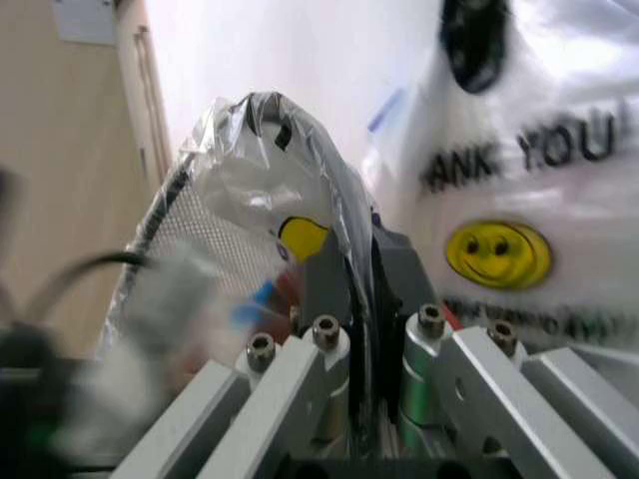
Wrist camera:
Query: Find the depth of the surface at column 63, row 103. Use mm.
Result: approx. 1688 millimetres
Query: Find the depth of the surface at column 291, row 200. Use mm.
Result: approx. 167 millimetres
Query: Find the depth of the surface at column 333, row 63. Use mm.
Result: approx. 508 millimetres
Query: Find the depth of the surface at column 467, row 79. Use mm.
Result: approx. 375 millimetres
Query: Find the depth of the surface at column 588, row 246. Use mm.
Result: approx. 302 millimetres
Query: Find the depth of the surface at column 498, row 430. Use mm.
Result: approx. 66 millimetres
